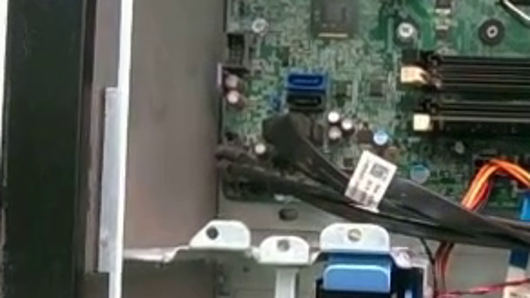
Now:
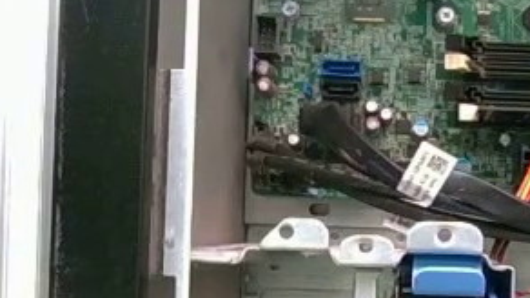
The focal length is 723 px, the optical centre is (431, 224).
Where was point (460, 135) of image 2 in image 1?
[419, 143]
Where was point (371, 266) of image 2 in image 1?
[288, 264]
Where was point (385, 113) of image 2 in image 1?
[346, 123]
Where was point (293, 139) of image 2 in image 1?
[260, 148]
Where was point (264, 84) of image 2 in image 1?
[233, 97]
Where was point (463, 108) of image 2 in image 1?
[417, 118]
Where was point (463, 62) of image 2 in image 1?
[418, 75]
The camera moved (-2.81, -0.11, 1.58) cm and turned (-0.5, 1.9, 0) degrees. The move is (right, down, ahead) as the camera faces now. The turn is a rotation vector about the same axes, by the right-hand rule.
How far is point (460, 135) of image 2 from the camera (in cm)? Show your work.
Same point in image 1: (419, 143)
Lens distortion: small
Corrected for the turn = (419, 143) rotated by (0.5, -1.9, 0) degrees = (395, 137)
Shift in x = 395 - 460 = -65 px
Pixels from centre = 395 - 431 = -36 px
Depth = (focal length × move right - pixels from centre × move ahead) / shift = (723 × (-2.81) - (-36) × 1.58) / (-65) = (-2031.63 - (-56.88)) / (-65) = -1974.75 / (-65) = 30.4 cm
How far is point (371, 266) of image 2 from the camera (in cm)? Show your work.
Same point in image 1: (288, 264)
Lens distortion: small
Corrected for the turn = (288, 264) rotated by (0.5, -1.9, 0) degrees = (263, 258)
Shift in x = 263 - 371 = -108 px
Pixels from centre = 263 - 431 = -168 px
Depth = (focal length × move right - pixels from centre × move ahead) / shift = (723 × (-2.81) - (-168) × 1.58) / (-108) = (-2031.63 - (-265.44)) / (-108) = -1766.19 / (-108) = 16.4 cm
